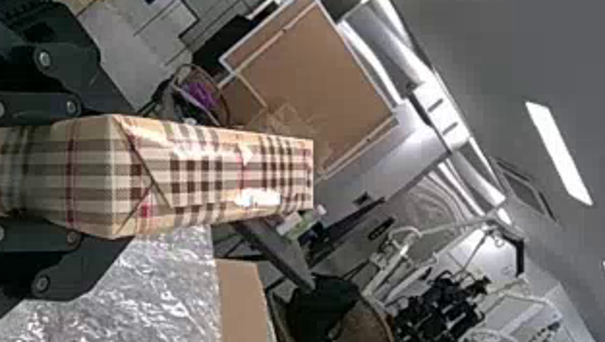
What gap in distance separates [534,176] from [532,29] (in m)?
2.39

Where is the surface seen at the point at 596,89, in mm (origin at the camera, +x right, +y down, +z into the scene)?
(2010, -556, 2801)

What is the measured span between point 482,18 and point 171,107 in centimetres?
289.9

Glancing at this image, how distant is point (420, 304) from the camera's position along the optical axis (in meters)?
2.88

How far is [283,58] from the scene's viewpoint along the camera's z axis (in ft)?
11.33

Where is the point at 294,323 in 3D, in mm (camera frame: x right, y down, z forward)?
(-36, 723, 1986)

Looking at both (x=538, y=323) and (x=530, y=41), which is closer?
(x=530, y=41)

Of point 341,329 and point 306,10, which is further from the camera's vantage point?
point 306,10

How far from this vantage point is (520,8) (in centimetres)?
288.6

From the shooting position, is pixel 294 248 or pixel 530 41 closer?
pixel 294 248

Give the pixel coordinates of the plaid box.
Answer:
(215, 176)

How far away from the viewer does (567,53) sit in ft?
9.17

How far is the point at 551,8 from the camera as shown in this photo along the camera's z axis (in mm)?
2618

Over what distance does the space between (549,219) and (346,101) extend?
337.0cm

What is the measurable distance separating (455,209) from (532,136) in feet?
4.17

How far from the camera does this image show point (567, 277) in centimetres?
619.6

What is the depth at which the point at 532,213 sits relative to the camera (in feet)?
18.60

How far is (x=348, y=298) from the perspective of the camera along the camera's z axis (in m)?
1.98
